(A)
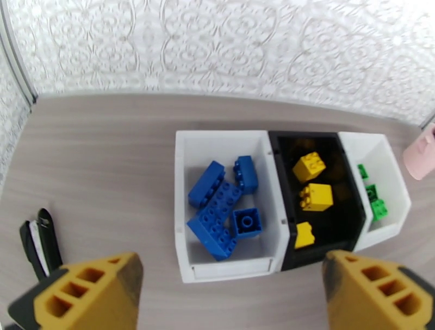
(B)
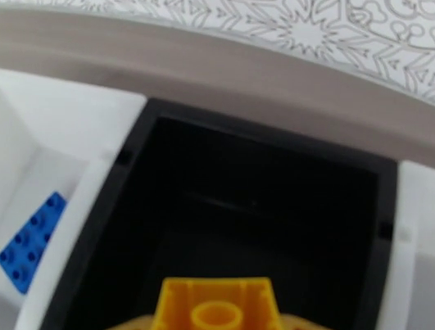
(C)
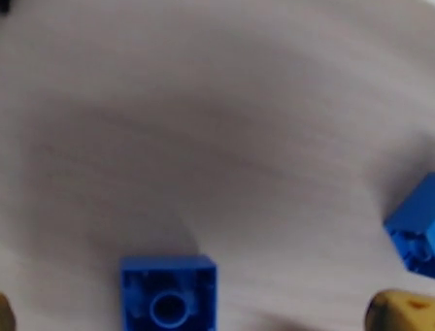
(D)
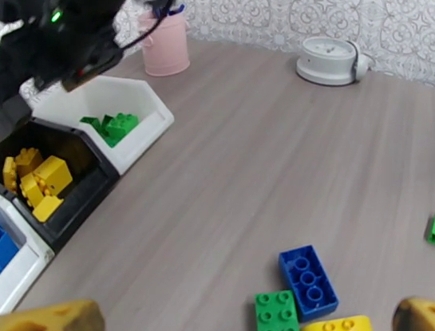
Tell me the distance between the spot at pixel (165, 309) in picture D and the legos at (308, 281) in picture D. 12.7 cm
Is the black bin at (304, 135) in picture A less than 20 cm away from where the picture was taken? no
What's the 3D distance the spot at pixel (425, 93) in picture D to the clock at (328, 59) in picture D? 20.4 cm
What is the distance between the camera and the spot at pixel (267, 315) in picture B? 8.2 cm
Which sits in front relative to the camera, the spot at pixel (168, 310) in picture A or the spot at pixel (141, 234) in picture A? the spot at pixel (168, 310) in picture A
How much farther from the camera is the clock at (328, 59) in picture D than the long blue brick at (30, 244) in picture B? 35.4 cm
